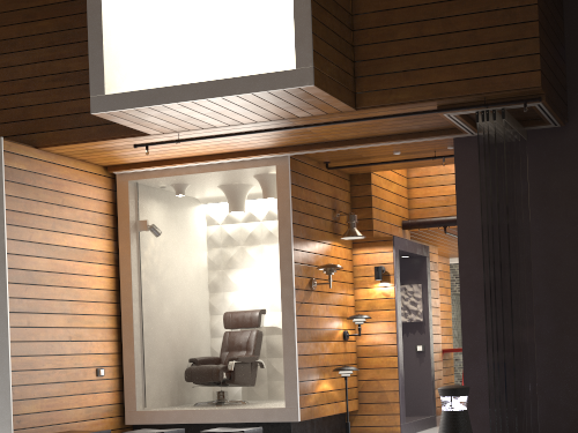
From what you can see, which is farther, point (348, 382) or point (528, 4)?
point (348, 382)

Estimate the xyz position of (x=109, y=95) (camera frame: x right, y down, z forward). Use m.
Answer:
(-1.46, -0.98, 8.79)

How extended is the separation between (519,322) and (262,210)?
4568 millimetres

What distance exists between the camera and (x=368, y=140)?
9991 millimetres

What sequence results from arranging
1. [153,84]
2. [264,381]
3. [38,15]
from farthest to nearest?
[264,381]
[38,15]
[153,84]

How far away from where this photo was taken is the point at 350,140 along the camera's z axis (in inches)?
396

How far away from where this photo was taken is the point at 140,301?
11202mm

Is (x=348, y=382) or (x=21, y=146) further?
(x=348, y=382)

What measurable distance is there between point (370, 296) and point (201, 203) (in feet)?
7.88

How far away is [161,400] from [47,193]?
104 inches

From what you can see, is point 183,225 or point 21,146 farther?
point 183,225

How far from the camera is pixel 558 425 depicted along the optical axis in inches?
363

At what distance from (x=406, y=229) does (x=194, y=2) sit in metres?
4.09

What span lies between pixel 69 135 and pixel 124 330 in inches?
88.2

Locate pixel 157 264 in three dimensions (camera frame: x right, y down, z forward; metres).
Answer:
(-1.45, 0.55, 11.61)

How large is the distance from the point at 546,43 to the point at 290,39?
2.60 m

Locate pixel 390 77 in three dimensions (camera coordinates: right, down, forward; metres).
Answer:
(0.86, -1.17, 8.79)

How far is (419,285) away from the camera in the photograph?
42.2 ft

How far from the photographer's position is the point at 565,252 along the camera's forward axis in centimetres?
938

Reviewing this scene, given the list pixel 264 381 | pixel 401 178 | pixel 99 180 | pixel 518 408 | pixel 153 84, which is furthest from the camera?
pixel 401 178

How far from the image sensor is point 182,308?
39.3 feet

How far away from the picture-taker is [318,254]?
11.0m

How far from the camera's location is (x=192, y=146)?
10225mm
